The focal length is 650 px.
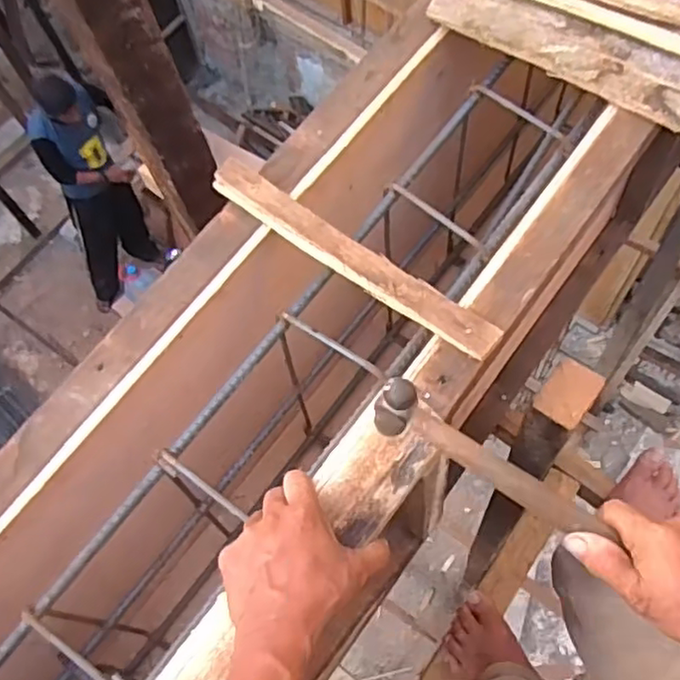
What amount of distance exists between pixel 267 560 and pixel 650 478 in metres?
0.636

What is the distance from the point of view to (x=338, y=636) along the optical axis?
0.813 meters

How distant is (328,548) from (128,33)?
0.591 m

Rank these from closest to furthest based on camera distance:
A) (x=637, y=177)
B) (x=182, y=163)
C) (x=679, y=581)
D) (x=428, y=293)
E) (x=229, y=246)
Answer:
(x=679, y=581)
(x=428, y=293)
(x=229, y=246)
(x=182, y=163)
(x=637, y=177)

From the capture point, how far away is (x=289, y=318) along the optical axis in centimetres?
67.7

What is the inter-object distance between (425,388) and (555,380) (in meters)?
0.170

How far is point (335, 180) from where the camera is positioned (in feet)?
2.493

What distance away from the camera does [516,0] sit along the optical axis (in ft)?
2.523

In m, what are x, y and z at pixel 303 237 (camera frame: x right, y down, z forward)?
(-0.033, -0.096, 0.663)

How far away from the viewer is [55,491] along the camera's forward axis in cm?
60.8

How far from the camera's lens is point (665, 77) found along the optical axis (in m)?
0.690

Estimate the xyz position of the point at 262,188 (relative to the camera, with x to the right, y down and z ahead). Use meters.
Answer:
(-0.075, -0.146, 0.687)

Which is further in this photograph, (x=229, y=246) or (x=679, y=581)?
(x=229, y=246)

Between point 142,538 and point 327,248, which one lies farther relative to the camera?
point 142,538

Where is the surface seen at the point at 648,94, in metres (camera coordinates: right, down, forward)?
(0.317, -0.245, 0.684)

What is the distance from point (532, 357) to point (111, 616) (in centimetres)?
69.7

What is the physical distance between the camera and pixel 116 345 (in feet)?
2.116

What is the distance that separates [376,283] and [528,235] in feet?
0.533

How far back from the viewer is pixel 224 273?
2.206 ft

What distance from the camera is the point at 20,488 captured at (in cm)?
59.2

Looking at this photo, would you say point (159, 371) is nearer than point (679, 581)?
No

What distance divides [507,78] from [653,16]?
242mm

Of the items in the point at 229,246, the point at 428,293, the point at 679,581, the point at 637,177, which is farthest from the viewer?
the point at 637,177
